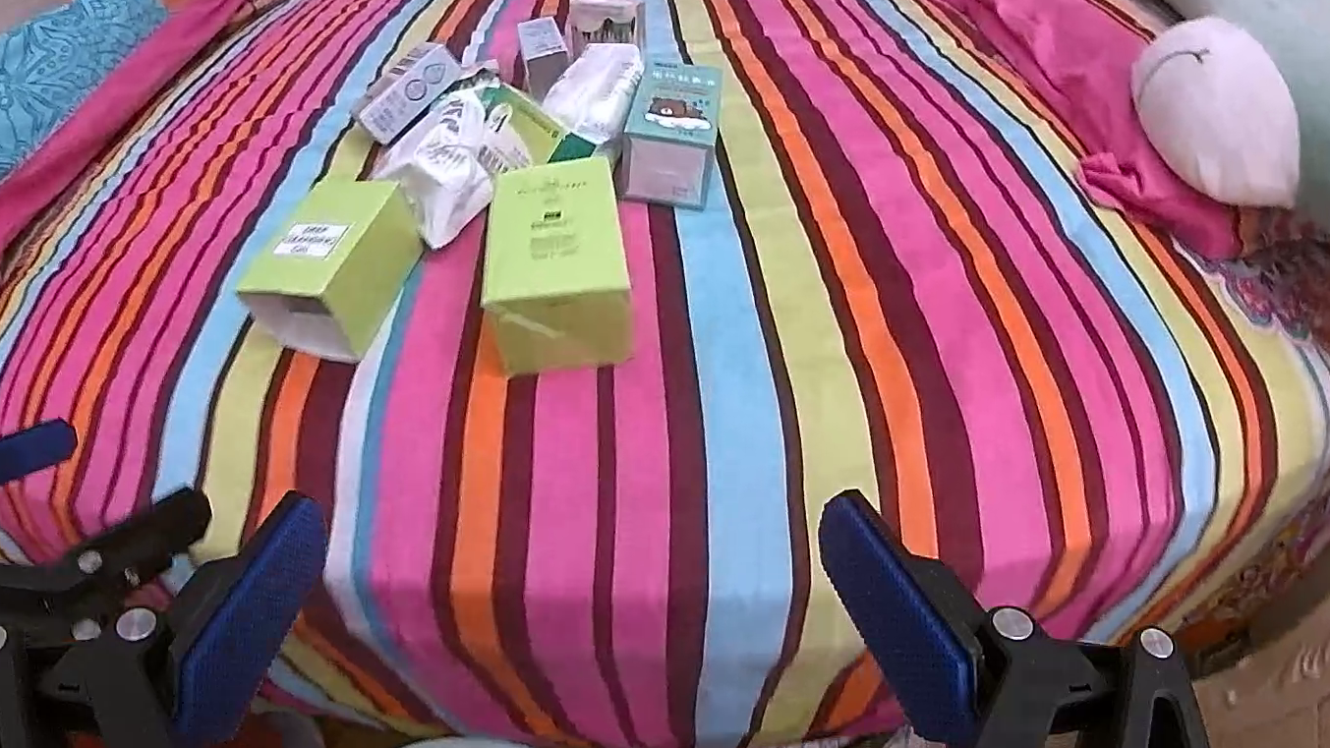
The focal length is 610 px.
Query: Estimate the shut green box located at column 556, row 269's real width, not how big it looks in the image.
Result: 2.2 inches
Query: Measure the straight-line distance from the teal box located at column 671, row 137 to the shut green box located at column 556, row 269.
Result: 4.2 inches
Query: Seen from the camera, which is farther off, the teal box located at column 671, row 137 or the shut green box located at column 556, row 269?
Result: the teal box
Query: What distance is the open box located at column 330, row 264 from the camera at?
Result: 9.7 inches
